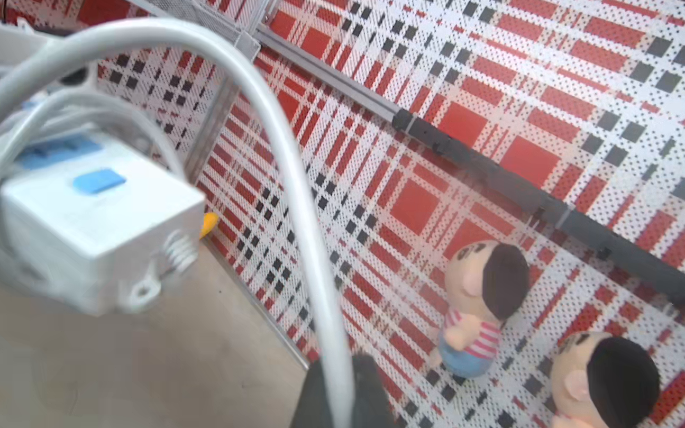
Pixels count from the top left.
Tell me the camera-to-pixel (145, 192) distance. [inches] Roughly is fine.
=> Pixel (145, 192) has a depth from the camera of 6 in.
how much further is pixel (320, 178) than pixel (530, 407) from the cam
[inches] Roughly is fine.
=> Relative to pixel (530, 407), pixel (320, 178) is further back by 8 in.
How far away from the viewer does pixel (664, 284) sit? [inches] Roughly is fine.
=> The distance from the camera to pixel (664, 284) is 17 in.
